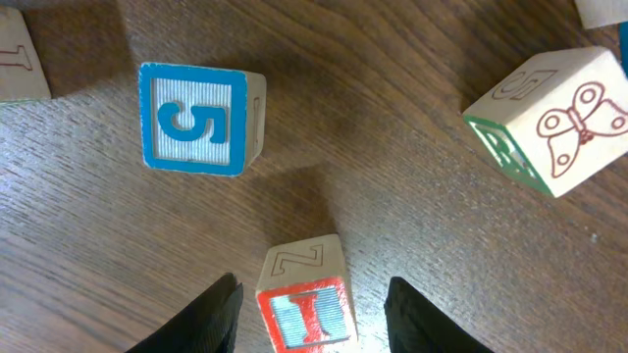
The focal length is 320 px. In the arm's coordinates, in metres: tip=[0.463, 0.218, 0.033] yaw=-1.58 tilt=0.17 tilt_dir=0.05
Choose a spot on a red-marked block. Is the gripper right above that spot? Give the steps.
Red-marked block: pixel (306, 314)
Going straight down, the gripper lands at: (311, 272)
Offset right in the picture ≈ -0.002 m
Offset up in the picture ≈ -0.014 m
Picture right, in the arm's axes = (cos(yaw), sin(yaw)) = (cos(-1.58), sin(-1.58)) = (-0.009, -1.000)
Picture up, in the arm's axes = (-sin(yaw), cos(yaw)) = (1.000, -0.009)
Move = offset right × picture right + offset up × picture up = -0.002 × (-0.009, -1.000) + (-0.014) × (1.000, -0.009) = (-0.014, 0.002) m
Goal = tip + move = (0.463, 0.218) + (-0.014, 0.002) = (0.449, 0.220) m
Distance to move = √((-0.014)² + 0.002²) = 0.014 m
Lined up (within 0.02 m)? 0.014 < 0.02, so yes
